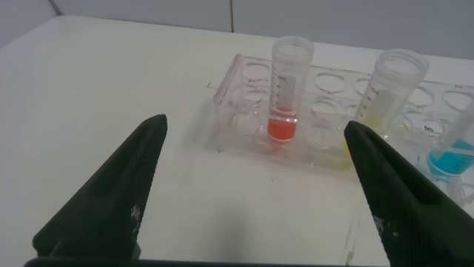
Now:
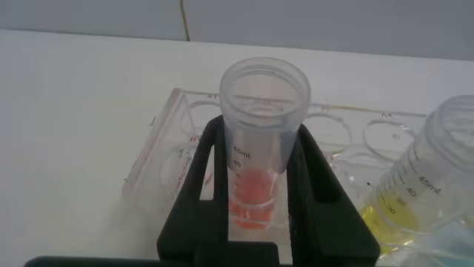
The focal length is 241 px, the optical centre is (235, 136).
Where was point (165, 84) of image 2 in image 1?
[216, 62]
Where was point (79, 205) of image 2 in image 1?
hidden
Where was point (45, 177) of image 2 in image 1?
[137, 114]
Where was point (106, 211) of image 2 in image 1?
[180, 135]
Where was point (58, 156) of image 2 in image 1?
[144, 103]
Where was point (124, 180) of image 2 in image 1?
[191, 119]
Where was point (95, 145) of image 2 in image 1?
[169, 97]
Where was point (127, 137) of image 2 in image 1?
[191, 94]
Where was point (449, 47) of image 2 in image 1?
[437, 46]
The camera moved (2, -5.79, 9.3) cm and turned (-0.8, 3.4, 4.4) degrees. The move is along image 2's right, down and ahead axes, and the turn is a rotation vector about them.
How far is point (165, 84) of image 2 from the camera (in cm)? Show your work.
In image 1: (216, 62)
Lens distortion: small
With the camera's turn undone = (216, 62) rotated by (0.8, -3.4, -4.4) degrees = (196, 60)
Disparity in x = 196 - 165 = 31 px
Pixels from centre = 196 - 235 = -39 px
Depth = (focal length * move right - pixels from centre * move ahead) / disparity = (241 * 2 - (-39) * 9.3) / 31 = (482 - (-362.7)) / 31 = 844.7 / 31 = 27.2 cm
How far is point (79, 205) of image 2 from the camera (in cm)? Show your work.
In image 1: hidden, so can't triangulate
Depth ≈ 19.0 cm
